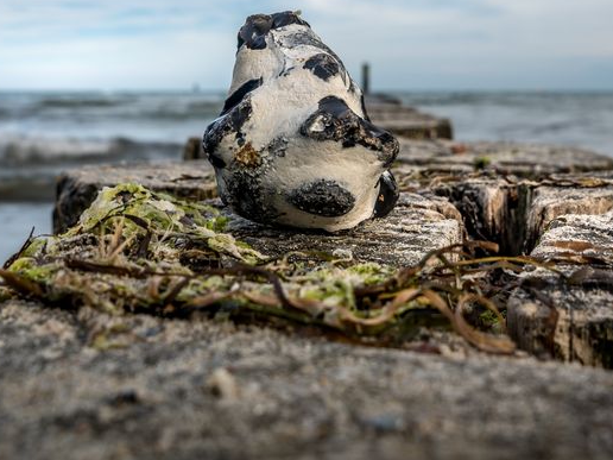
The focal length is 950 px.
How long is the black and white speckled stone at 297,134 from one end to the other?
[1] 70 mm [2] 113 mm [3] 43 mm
[2]

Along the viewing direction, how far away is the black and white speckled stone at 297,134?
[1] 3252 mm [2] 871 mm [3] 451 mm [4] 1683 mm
[3]

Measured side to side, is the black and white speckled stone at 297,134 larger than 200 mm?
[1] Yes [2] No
[2]

